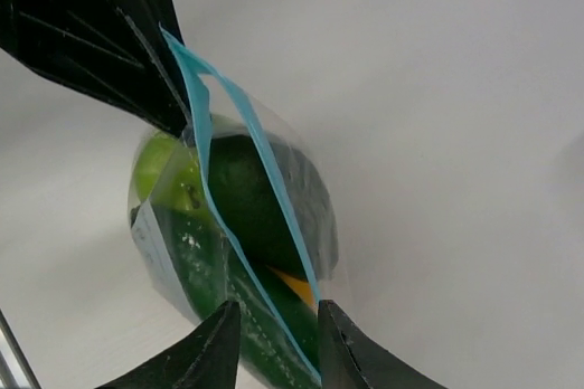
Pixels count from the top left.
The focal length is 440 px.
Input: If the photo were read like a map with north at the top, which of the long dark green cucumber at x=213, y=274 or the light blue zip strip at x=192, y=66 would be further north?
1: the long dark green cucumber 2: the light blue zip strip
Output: 2: the light blue zip strip
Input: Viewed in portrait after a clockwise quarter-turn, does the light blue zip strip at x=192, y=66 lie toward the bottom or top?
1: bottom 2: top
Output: 2: top
